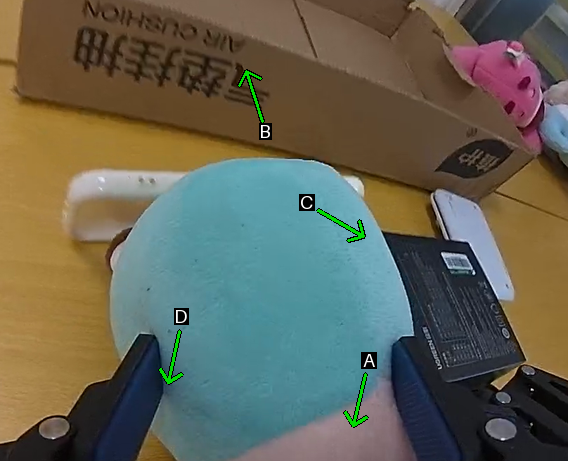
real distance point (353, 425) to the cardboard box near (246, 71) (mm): 216
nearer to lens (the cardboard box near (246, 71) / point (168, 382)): point (168, 382)
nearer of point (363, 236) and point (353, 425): point (353, 425)
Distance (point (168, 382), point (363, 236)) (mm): 67
